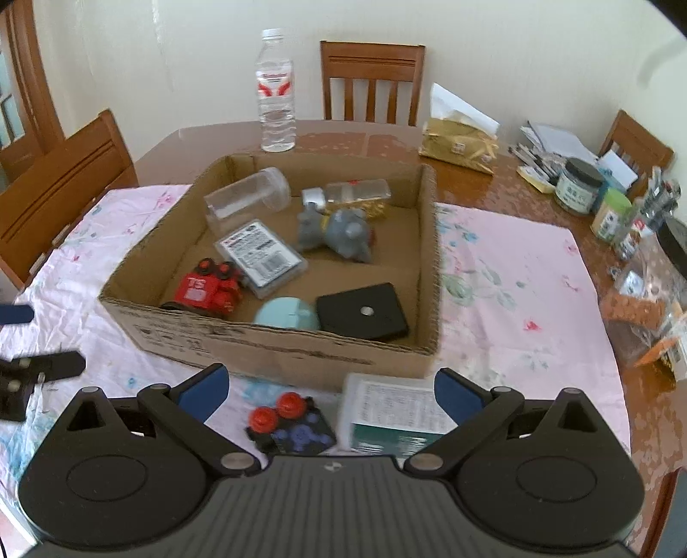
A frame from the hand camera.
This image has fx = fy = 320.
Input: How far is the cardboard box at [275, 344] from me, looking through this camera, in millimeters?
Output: That's 187 mm.
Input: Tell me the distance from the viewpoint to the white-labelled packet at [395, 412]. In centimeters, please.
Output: Depth: 16.5 cm.
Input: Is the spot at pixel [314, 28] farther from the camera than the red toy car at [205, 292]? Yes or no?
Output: Yes.
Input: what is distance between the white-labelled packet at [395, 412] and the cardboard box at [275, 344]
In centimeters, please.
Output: Close to 8.0 cm.
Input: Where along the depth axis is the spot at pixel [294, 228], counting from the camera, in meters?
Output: About 0.342 m from the camera.
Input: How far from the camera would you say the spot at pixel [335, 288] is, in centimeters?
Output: Its depth is about 28.0 cm.
